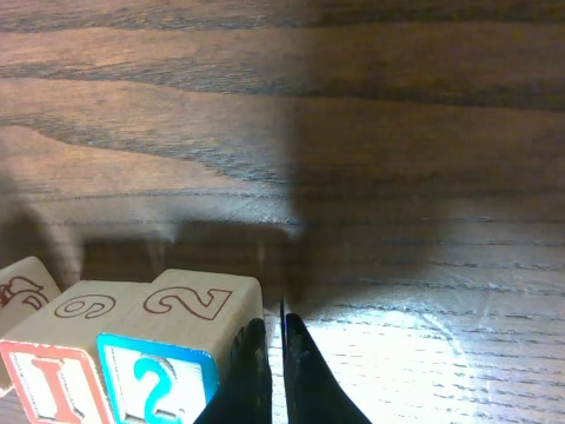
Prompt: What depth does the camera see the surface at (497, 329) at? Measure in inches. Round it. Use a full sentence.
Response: The distance from the camera to the surface at (497, 329) is 4 inches.

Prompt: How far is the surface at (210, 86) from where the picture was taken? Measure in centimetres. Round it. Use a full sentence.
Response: The camera is separated from the surface at (210, 86) by 9 centimetres.

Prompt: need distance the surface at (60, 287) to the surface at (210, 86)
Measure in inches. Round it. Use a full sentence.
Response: Going straight from the surface at (60, 287) to the surface at (210, 86) covers 3 inches.

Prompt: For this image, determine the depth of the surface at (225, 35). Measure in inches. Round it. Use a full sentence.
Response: The range from the camera to the surface at (225, 35) is 3 inches.

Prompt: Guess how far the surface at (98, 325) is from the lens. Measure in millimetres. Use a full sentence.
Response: The surface at (98, 325) is at a depth of 92 millimetres.

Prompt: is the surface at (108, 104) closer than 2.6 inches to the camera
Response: Nope

